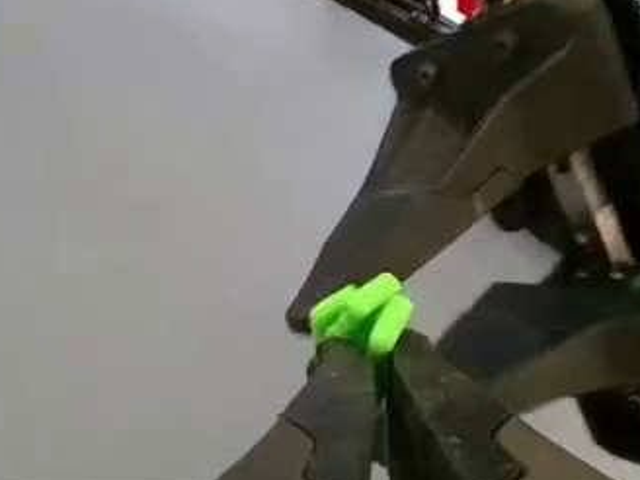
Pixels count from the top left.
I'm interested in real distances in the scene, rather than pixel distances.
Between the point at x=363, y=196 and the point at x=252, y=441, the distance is 14.4 cm.
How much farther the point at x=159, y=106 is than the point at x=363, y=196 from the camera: 23.5 cm.
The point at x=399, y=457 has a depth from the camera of 8.2 cm.
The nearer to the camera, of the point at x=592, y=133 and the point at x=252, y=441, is the point at x=592, y=133.
